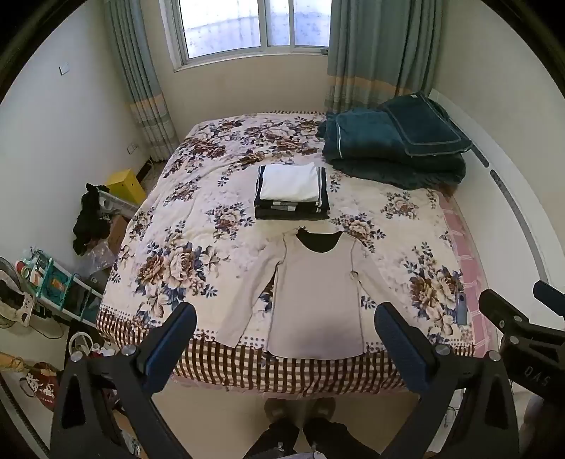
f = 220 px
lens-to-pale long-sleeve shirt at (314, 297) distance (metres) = 0.68
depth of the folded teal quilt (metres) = 0.87
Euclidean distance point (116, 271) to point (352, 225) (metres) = 1.05
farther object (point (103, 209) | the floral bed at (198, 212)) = point (103, 209)
